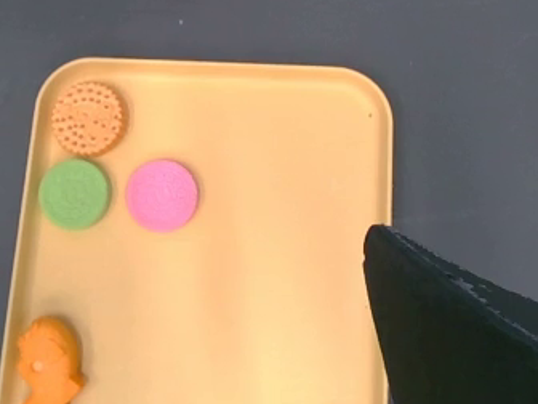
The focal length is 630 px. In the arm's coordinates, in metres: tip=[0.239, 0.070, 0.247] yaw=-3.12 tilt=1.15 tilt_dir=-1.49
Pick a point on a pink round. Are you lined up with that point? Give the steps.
Pink round: pixel (162, 196)
Spot straight below the gripper: (231, 294)
Gap right in the image ≈ -0.042 m
Gap up in the image ≈ 0.058 m
Image right, in the arm's axes = (cos(yaw), sin(yaw)) = (cos(-3.12), sin(-3.12)) = (-1.000, -0.022)
Image up, in the arm's axes = (-sin(yaw), cos(yaw)) = (0.022, -1.000)
Move = gap right * image right + gap up * image up = -0.042 * (-1.000, -0.022) + 0.058 * (0.022, -1.000) = (0.043, -0.057) m
Goal = tip + move = (0.239, 0.070) + (0.043, -0.057) = (0.282, 0.013) m
Distance to move = sqrt(0.043^2 + (-0.057)^2) = 0.071 m
Lined up (within 0.02 m)? 0.071 >= 0.02, so no
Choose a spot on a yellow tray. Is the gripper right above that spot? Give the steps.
Yellow tray: pixel (226, 329)
Spot straight below the gripper: (231, 294)
Gap right in the image ≈ -0.003 m
Gap up in the image ≈ -0.020 m
Image right, in the arm's axes = (cos(yaw), sin(yaw)) = (cos(-3.12), sin(-3.12)) = (-1.000, -0.022)
Image up, in the arm's axes = (-sin(yaw), cos(yaw)) = (0.022, -1.000)
Move = gap right * image right + gap up * image up = -0.003 * (-1.000, -0.022) + (-0.020) * (0.022, -1.000) = (0.003, 0.020) m
Goal = tip + move = (0.239, 0.070) + (0.003, 0.020) = (0.242, 0.090) m
Distance to move = sqrt(0.003^2 + 0.020^2) = 0.02022 m
Lined up (within 0.02 m)? 0.02022 >= 0.02, so no
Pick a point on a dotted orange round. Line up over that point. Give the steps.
Dotted orange round: pixel (87, 117)
Spot straight below the gripper: (231, 294)
Gap right in the image ≈ -0.089 m
Gap up in the image ≈ 0.108 m
Image right, in the arm's axes = (cos(yaw), sin(yaw)) = (cos(-3.12), sin(-3.12)) = (-1.000, -0.022)
Image up, in the arm's axes = (-sin(yaw), cos(yaw)) = (0.022, -1.000)
Move = gap right * image right + gap up * image up = -0.089 * (-1.000, -0.022) + 0.108 * (0.022, -1.000) = (0.091, -0.106) m
Goal = tip + move = (0.239, 0.070) + (0.091, -0.106) = (0.330, -0.036) m
Distance to move = sqrt(0.091^2 + (-0.106)^2) = 0.140 m
Lined up already (within 0.02 m)? 0.140 >= 0.02, so no
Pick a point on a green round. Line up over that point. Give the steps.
Green round: pixel (76, 188)
Spot straight below the gripper: (231, 294)
Gap right in the image ≈ -0.095 m
Gap up in the image ≈ 0.063 m
Image right, in the arm's axes = (cos(yaw), sin(yaw)) = (cos(-3.12), sin(-3.12)) = (-1.000, -0.022)
Image up, in the arm's axes = (-sin(yaw), cos(yaw)) = (0.022, -1.000)
Move = gap right * image right + gap up * image up = -0.095 * (-1.000, -0.022) + 0.063 * (0.022, -1.000) = (0.096, -0.061) m
Goal = tip + move = (0.239, 0.070) + (0.096, -0.061) = (0.335, 0.009) m
Distance to move = sqrt(0.096^2 + (-0.061)^2) = 0.114 m
Lined up already (within 0.02 m)? 0.114 >= 0.02, so no
